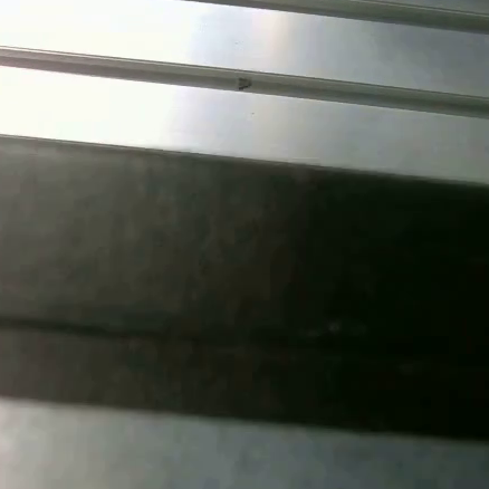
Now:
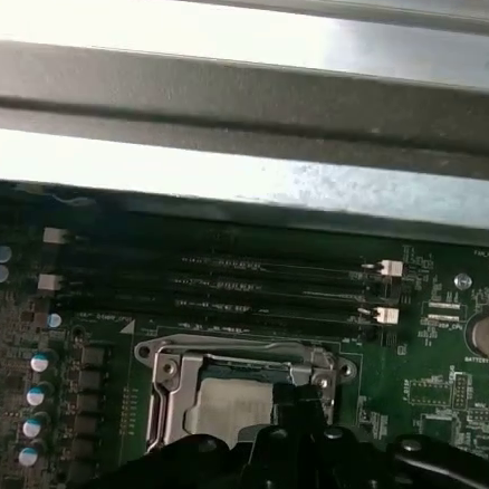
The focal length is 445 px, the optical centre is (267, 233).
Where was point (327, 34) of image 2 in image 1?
[334, 37]
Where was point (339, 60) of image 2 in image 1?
[349, 70]
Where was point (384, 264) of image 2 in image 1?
hidden
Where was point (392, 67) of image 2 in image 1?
[413, 78]
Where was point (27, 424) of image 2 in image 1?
out of view
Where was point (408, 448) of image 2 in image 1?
on the gripper
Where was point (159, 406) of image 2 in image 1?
out of view
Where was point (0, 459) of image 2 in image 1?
out of view
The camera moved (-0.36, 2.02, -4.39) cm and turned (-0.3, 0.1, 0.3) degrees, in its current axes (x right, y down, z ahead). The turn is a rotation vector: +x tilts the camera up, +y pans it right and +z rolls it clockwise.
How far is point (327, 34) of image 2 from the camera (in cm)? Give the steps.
Match in image 1: (334, 37)
Lens distortion: small
Corrected for the turn = (334, 37) rotated by (0.3, -0.1, -0.3) degrees = (332, 34)
Disparity in x = 332 - 327 = 5 px, too small to triangulate
Depth by eye ≈ 24.0 cm
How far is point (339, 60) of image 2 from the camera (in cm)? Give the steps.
Match in image 1: (349, 70)
Lens distortion: small
Corrected for the turn = (349, 70) rotated by (0.3, -0.1, -0.3) degrees = (347, 67)
Disparity in x = 347 - 339 = 8 px, too small to triangulate
Depth by eye ≈ 23.9 cm
